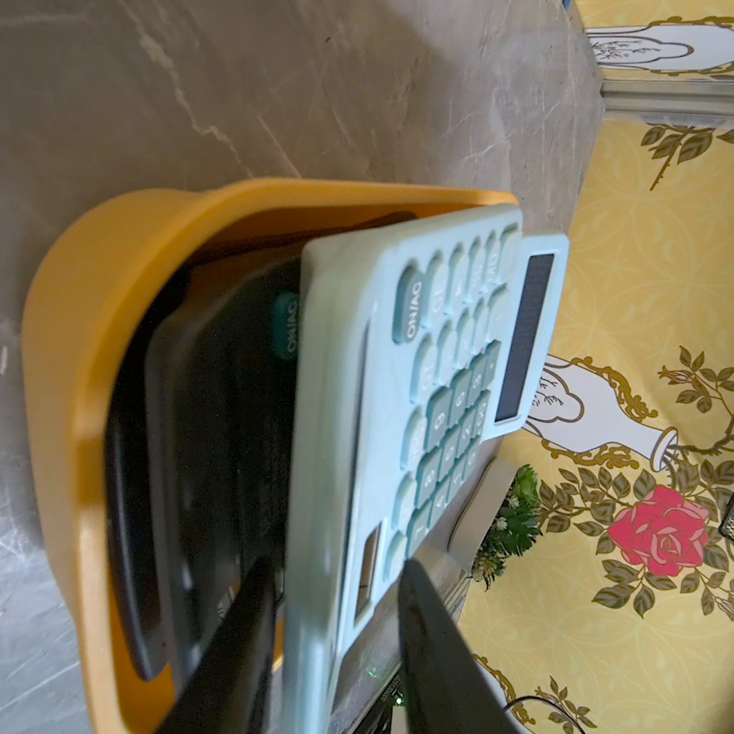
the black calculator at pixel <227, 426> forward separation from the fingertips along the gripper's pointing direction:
1.6 centimetres
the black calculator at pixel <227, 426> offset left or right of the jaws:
2.3 centimetres left
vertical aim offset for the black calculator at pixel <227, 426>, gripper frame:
2.7 centimetres up
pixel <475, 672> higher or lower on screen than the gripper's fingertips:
lower
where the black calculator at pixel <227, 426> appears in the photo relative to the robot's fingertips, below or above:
above
